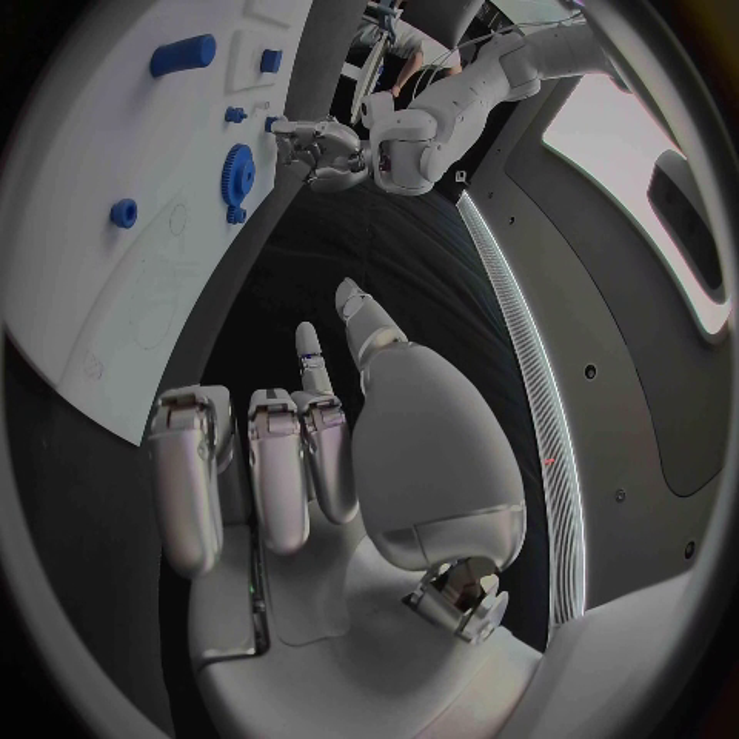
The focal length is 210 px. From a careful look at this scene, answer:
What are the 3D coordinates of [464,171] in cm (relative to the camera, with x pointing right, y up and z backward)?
(141.5, 223.5, -222.4)

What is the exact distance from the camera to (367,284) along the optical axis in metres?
0.84

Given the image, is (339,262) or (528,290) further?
(528,290)

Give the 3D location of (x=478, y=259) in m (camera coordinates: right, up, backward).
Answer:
(1.167, 0.900, -1.824)

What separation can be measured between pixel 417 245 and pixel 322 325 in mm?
958

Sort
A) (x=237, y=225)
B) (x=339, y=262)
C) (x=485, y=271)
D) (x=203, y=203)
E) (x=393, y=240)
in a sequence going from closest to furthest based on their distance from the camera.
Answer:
(x=203, y=203)
(x=237, y=225)
(x=339, y=262)
(x=393, y=240)
(x=485, y=271)

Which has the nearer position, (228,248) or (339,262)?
(228,248)

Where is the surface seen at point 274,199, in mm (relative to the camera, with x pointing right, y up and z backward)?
(-189, 288, -361)

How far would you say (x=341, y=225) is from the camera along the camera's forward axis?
945mm

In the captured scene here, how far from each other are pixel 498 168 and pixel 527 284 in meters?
1.47

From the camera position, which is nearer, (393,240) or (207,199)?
(207,199)

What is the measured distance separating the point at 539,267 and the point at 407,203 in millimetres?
1175

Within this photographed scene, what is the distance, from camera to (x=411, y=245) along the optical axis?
1.22 meters

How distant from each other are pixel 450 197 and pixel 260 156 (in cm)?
318.6

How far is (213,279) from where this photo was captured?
229mm

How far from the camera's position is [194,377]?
0.792 ft

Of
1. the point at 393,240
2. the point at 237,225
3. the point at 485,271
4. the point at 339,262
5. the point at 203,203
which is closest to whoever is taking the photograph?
the point at 203,203

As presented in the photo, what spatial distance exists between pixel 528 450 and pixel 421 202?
1943mm

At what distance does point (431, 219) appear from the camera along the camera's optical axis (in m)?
1.67

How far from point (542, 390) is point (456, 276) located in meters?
0.87

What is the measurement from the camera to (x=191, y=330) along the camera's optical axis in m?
0.21

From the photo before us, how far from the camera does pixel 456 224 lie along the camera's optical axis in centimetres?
203.1

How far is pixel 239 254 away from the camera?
0.953 feet
